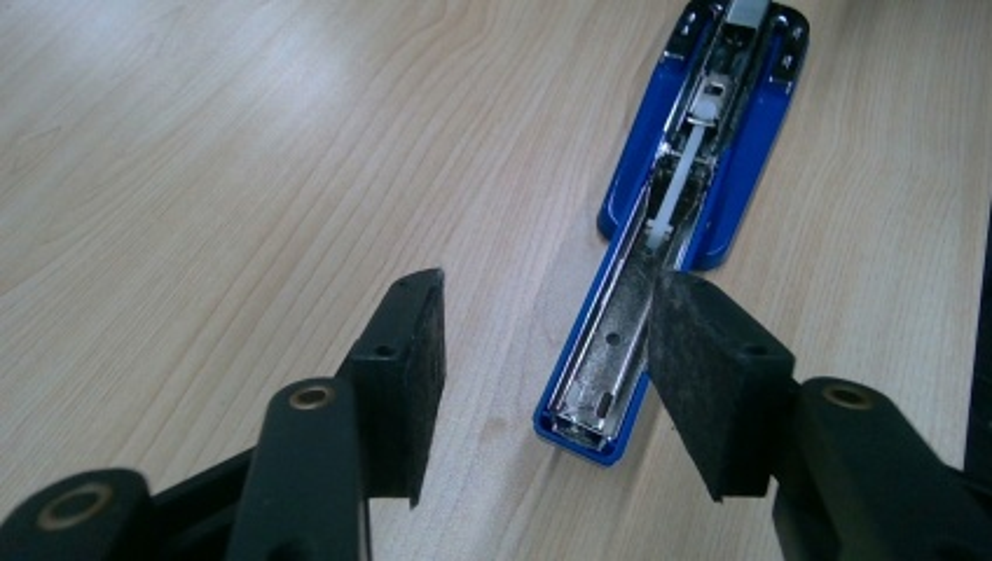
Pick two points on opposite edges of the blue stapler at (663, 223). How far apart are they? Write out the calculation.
True size ≈ 4.8 cm
Edges: (604, 200), (728, 249)
Size in pixels = √((728 - 604)² + (249 - 200)²) = 133 px
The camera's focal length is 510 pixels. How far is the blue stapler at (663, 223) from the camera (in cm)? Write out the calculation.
Distance from the camera = focal length × true size / size in pixels = 510 × 4.8 / 133 = 18.4 cm
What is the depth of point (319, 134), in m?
0.241
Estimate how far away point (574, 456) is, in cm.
16.6
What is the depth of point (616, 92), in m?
0.231
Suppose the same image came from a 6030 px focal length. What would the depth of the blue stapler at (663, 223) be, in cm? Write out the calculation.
Distance from the camera = focal length × true size / size in pixels = 6030 × 4.8 / 133 = 217.6 cm
